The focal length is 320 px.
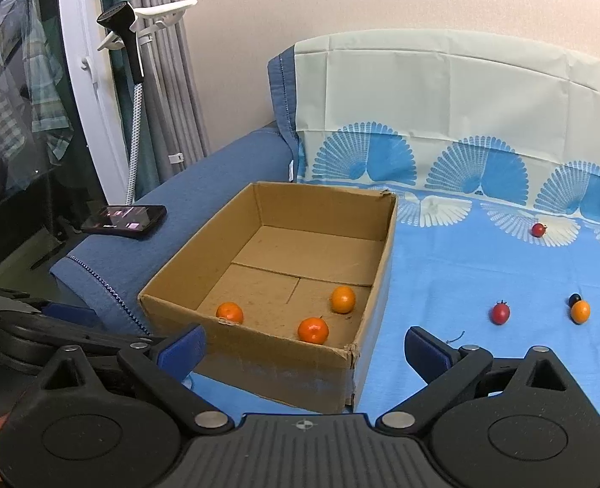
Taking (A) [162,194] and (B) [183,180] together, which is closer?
(A) [162,194]

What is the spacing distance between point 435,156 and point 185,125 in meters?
0.858

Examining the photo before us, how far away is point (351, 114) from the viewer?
2.451 feet

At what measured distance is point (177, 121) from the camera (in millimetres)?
1022

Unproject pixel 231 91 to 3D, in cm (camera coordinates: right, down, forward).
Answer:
(-25.2, -55.5, 104.7)

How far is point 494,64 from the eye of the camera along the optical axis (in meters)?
0.556

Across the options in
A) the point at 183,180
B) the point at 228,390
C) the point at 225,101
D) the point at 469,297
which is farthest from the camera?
the point at 225,101

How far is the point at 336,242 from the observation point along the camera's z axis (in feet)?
1.965

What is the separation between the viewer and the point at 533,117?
0.563 meters

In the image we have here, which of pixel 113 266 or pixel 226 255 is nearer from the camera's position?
pixel 113 266

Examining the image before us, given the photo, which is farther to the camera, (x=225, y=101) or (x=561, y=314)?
(x=225, y=101)

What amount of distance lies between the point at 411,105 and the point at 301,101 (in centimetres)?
28.5

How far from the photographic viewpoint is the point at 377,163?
30.41 inches

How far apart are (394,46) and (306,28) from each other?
32.7 centimetres

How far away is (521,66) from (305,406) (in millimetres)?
825

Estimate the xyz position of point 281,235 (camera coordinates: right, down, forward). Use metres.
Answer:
(-0.036, -0.018, 0.636)

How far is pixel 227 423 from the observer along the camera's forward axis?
0.183 ft

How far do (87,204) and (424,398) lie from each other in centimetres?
178.6

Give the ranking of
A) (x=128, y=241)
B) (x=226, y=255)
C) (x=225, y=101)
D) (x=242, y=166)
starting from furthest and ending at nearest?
1. (x=225, y=101)
2. (x=242, y=166)
3. (x=226, y=255)
4. (x=128, y=241)

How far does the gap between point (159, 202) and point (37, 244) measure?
1953 mm

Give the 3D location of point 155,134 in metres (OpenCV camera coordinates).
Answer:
(-0.465, -0.352, 0.905)

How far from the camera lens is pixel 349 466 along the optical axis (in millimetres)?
43

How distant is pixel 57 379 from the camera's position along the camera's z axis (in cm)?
6.6
